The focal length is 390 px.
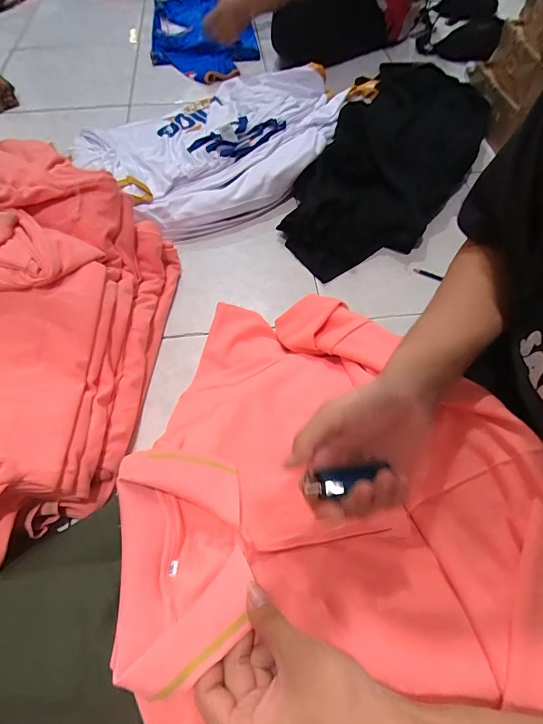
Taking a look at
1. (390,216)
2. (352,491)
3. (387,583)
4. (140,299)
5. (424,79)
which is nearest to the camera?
(352,491)

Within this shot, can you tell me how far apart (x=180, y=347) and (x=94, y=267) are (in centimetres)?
17.9

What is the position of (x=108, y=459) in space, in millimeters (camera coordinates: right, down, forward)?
(-216, 129, 514)

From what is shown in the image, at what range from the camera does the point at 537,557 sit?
0.311 meters

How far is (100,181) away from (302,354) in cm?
40.0

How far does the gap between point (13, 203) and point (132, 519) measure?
1.605 ft

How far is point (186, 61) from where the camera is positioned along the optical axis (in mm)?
1235

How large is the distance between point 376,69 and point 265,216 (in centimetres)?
83.1

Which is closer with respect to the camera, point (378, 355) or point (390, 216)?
point (378, 355)

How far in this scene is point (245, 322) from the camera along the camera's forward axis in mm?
610

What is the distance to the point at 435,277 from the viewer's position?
73.2cm

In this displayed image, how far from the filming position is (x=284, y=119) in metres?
0.911

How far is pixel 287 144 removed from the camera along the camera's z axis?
2.817ft

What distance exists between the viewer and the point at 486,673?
30.2cm

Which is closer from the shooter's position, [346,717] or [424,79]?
[346,717]

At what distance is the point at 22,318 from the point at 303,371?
36.1cm

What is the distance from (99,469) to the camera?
504 mm

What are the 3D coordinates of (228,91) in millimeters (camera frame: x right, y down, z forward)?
(-116, -733, 1056)

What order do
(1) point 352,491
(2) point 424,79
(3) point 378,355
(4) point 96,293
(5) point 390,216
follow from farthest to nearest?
1. (2) point 424,79
2. (5) point 390,216
3. (4) point 96,293
4. (3) point 378,355
5. (1) point 352,491

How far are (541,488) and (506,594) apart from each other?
9.1cm

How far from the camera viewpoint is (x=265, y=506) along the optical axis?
0.374 metres

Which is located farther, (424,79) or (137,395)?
(424,79)

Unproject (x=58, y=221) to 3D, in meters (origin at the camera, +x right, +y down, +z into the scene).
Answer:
(-0.318, -0.210, 0.581)
